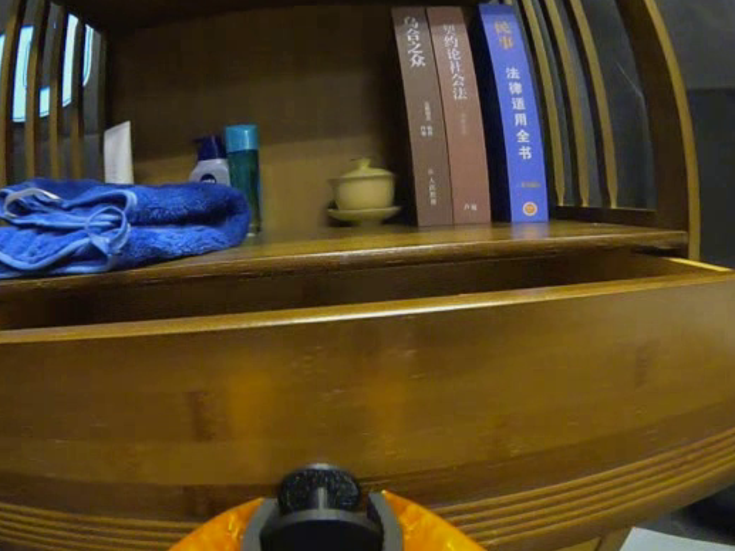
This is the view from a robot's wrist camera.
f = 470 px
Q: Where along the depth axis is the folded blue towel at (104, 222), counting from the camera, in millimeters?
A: Estimated at 253 millimeters.
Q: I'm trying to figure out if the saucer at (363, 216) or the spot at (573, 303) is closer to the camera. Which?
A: The nearer one is the spot at (573, 303).
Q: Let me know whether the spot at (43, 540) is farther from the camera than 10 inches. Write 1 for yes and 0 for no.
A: 0
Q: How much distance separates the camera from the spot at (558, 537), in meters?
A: Estimated at 0.143 meters.
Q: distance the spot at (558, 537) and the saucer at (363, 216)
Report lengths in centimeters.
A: approx 41.4 centimeters
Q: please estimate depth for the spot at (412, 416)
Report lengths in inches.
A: The depth is 5.4 inches.
